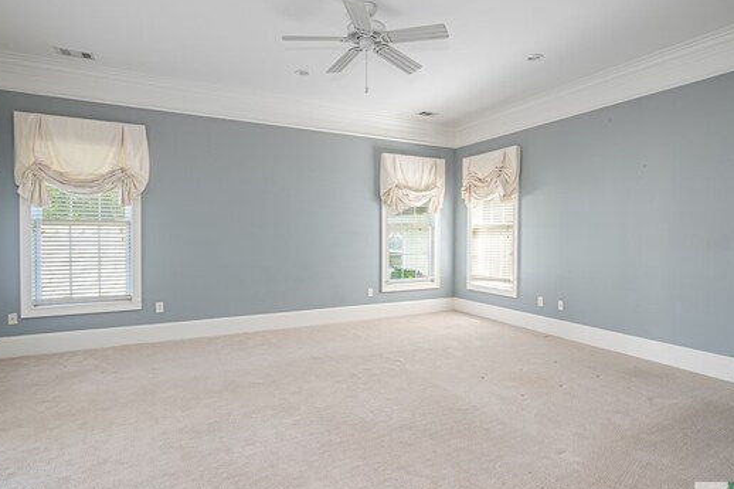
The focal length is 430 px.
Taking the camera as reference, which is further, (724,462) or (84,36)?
(84,36)

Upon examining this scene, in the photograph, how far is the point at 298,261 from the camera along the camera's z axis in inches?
223

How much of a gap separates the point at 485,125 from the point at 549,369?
3.57 meters

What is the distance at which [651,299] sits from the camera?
4.09 meters

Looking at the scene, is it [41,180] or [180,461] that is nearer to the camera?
[180,461]

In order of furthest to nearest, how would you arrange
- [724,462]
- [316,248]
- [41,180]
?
[316,248] → [41,180] → [724,462]

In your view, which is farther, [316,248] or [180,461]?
[316,248]

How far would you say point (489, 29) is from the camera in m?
3.51

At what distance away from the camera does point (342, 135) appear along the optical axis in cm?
590

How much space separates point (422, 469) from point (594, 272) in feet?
11.0

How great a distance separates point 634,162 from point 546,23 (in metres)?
1.78

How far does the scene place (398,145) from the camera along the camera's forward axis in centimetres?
633

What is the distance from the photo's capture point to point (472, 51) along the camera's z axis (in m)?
3.95

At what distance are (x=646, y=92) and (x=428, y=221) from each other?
331 cm

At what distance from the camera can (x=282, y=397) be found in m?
3.28

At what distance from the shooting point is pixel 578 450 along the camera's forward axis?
2.42 metres

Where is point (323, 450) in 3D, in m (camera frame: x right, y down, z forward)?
(-0.24, 1.16, 2.49)

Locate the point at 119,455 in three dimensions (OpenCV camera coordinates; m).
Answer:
(-1.35, 1.16, 2.47)

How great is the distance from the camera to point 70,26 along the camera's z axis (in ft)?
11.9

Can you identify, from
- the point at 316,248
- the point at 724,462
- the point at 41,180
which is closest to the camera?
the point at 724,462

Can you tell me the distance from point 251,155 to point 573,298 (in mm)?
4160

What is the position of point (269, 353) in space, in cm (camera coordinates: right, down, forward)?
(-97, 110, 443)

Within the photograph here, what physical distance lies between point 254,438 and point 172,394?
1071 mm
